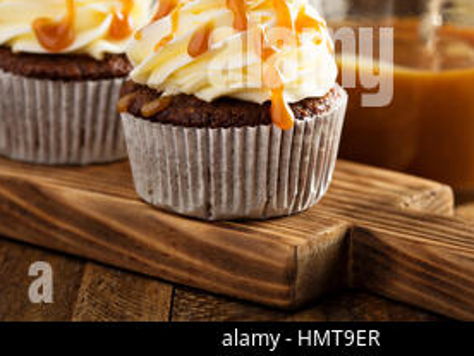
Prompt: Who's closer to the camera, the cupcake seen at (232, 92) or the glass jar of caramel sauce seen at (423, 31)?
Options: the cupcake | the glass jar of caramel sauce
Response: the cupcake

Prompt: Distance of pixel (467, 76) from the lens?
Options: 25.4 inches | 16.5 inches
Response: 25.4 inches

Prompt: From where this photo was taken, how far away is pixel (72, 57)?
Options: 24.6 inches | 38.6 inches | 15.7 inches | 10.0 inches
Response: 24.6 inches

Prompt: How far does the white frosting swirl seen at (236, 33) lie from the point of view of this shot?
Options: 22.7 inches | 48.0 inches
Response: 22.7 inches

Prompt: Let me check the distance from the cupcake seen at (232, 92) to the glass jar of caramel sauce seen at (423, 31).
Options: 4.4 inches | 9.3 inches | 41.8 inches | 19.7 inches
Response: 4.4 inches

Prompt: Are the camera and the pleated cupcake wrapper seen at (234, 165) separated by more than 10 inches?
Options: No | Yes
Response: Yes

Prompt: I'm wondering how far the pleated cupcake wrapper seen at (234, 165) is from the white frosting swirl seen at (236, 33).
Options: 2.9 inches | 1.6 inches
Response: 1.6 inches

